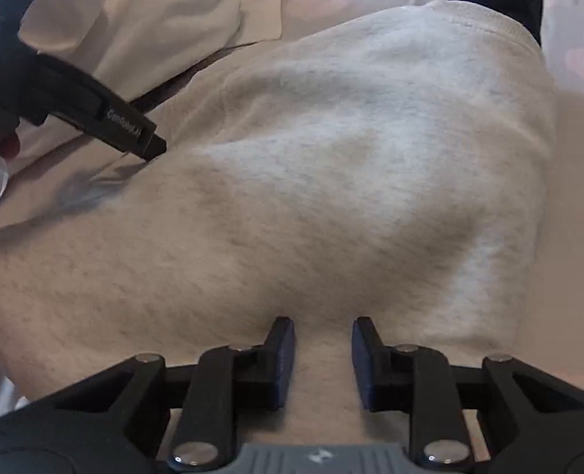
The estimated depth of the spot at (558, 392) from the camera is 67 mm.
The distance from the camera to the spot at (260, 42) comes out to 366 mm.
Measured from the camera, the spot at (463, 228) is 146 mm away.
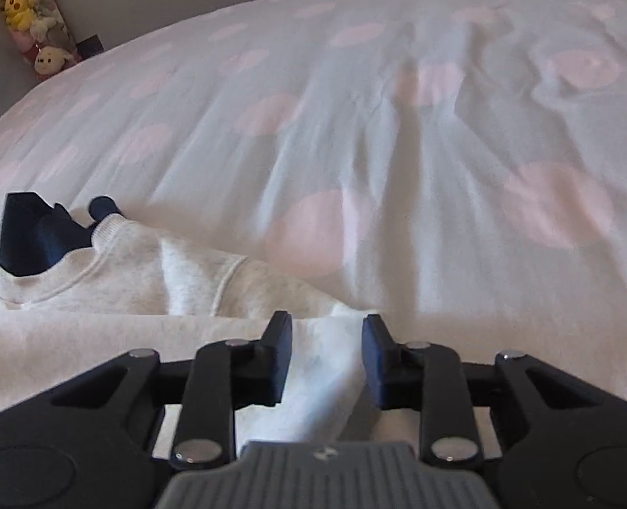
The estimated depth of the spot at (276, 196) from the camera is 303 mm.
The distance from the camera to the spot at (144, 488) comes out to 49 mm.
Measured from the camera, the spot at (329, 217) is 274 mm away.
